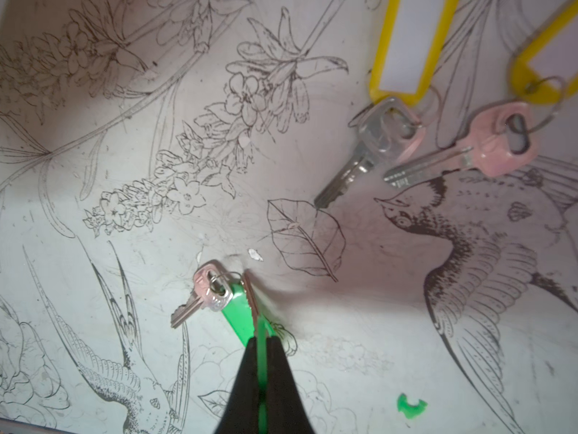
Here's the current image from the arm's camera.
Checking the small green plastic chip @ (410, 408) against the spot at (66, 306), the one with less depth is the small green plastic chip @ (410, 408).
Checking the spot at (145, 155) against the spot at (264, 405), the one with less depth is the spot at (264, 405).
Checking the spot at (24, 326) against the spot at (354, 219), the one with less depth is the spot at (354, 219).
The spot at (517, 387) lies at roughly 0.127 m from the camera.
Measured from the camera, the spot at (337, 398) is 0.143 m away.
